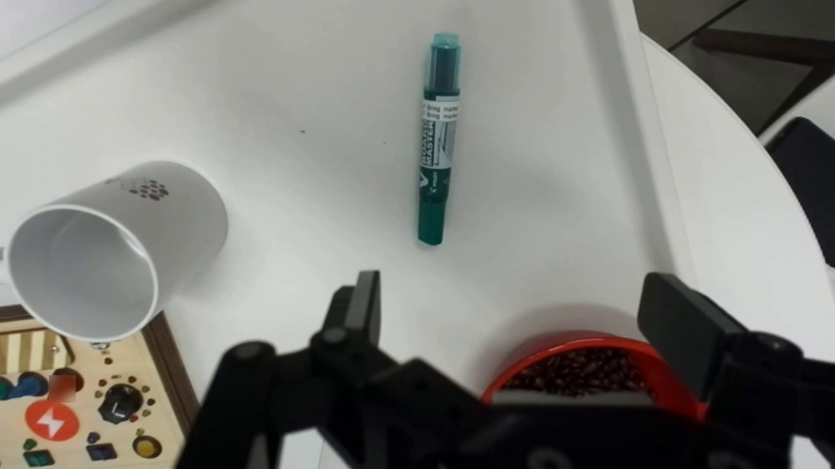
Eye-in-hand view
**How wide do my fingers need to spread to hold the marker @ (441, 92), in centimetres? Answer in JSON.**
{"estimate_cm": 2.1}

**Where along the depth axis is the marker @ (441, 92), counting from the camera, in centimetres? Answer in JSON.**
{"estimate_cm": 28.6}

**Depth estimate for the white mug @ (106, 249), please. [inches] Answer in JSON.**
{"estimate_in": 13.1}

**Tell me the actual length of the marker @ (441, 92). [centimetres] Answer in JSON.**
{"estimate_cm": 13.6}

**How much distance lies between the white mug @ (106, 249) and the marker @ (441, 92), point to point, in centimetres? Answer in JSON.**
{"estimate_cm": 25.5}

